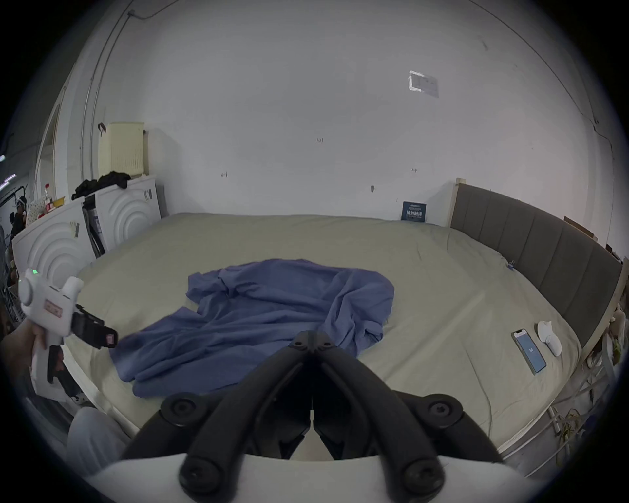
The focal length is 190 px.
[INFO] the surface at 455,286 ↔ the surface at 409,368 distance: 33.8 cm.
[INFO] the surface at 455,286 vs the surface at 470,265 closest: The surface at 455,286.
[INFO] depth reading for the surface at 172,169: 107.2 cm.
[INFO] distance between the surface at 443,165 and the surface at 470,265: 78.7 cm.
[INFO] the surface at 409,368 depth from viewpoint: 25.2 cm.
[INFO] farthest of the surface at 253,150 and the surface at 373,343: The surface at 253,150.
